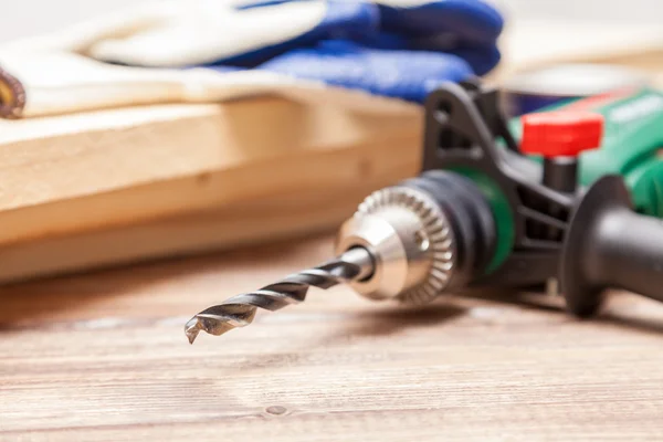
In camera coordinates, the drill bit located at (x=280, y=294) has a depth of 0.424 m.
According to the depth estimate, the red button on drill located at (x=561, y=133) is 0.456 m from the camera.
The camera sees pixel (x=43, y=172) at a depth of 0.454 m.
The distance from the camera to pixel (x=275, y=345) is 0.446 m.
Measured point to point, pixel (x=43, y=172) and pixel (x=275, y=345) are 0.103 m apart.
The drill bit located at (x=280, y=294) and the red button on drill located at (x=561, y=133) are 0.118 m apart.
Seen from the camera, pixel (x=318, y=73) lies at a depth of 0.511 m.
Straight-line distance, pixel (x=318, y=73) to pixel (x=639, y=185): 0.133 m.
